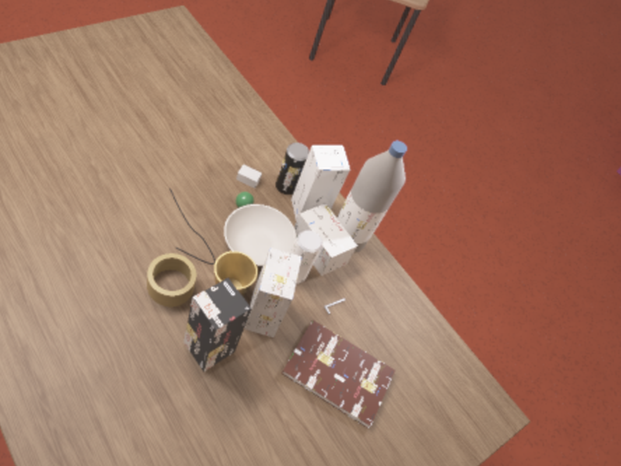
Can you tell if the spot at (428, 267) is more than 3.1m away from the camera?
No
Where along the depth axis is the cup at (235, 270), counting from the camera? A rough figure will do.
Roughly 1.2m.
Find the depth of the bottle at (374, 193). A rough figure will do.
It's about 1.1m away.
